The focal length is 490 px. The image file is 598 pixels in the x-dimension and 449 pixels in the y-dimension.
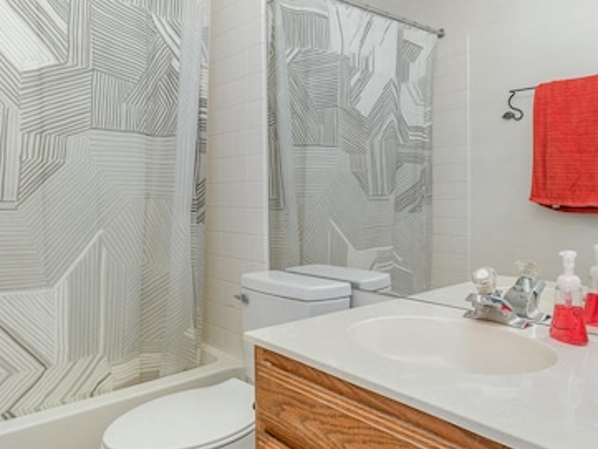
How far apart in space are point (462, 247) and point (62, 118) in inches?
51.6

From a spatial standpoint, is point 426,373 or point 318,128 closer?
point 426,373

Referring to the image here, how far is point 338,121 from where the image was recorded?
1.63 metres

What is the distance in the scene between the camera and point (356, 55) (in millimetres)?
1536

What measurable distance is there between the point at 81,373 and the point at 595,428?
5.19ft

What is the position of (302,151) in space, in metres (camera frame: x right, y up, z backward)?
(0.01, 0.26, -1.76)

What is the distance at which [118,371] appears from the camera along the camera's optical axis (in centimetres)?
179

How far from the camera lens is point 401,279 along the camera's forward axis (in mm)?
1386

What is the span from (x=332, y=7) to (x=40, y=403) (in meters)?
1.60

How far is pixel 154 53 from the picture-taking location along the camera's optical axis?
1.81 metres

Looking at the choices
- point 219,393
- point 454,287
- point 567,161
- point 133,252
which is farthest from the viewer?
point 133,252

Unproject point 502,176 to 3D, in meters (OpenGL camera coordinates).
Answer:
(0.47, 0.11, -1.14)

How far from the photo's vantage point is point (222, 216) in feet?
6.94

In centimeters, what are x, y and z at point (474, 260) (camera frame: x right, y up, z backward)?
(43, -9, -121)

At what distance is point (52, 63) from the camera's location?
5.22 ft

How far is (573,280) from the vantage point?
92 cm

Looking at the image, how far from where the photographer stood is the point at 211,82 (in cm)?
216

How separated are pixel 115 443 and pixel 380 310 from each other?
0.71 meters

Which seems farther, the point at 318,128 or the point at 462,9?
the point at 318,128

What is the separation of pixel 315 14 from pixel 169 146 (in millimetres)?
710

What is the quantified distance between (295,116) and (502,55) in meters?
0.81

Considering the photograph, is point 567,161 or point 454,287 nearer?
point 567,161

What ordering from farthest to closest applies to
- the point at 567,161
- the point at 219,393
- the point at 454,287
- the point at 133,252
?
the point at 133,252, the point at 219,393, the point at 454,287, the point at 567,161
